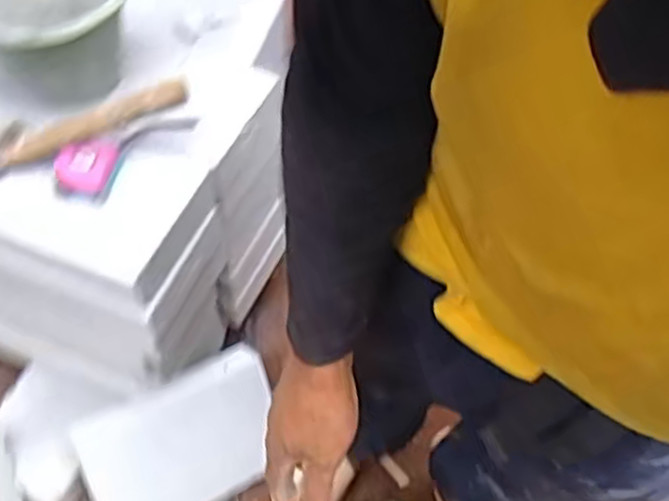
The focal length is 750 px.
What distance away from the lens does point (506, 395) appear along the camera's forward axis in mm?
607

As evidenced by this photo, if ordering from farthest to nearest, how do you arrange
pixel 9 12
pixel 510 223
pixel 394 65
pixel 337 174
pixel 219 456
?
1. pixel 219 456
2. pixel 9 12
3. pixel 337 174
4. pixel 394 65
5. pixel 510 223

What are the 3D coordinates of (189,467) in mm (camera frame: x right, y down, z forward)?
(-225, 337, 1182)

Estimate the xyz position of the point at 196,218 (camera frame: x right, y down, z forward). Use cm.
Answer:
(-19.3, -4.4, 105.0)

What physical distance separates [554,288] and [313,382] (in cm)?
27.6

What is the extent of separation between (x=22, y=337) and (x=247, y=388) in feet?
1.41

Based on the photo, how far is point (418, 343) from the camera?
0.63 meters

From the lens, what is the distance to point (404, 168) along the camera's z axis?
0.46m

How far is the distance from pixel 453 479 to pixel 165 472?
43.6 cm

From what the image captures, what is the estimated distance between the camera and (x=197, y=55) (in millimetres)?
1210

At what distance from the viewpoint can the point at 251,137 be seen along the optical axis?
1.10 metres

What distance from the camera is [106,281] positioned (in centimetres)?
95.4

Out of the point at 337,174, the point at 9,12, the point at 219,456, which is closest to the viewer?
the point at 337,174

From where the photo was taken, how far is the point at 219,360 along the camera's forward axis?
4.083 ft

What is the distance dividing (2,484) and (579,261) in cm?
113.7

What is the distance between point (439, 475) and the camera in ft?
3.98

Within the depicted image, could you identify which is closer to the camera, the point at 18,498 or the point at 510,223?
the point at 510,223

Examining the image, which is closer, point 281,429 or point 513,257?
point 513,257

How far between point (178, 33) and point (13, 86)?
12.82 inches

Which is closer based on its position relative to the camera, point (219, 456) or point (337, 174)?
point (337, 174)

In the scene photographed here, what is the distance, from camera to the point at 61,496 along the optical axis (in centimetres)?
121.8

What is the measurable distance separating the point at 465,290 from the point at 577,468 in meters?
0.26

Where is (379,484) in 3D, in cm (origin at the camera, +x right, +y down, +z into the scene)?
(7.6, 39.8, 129.9)
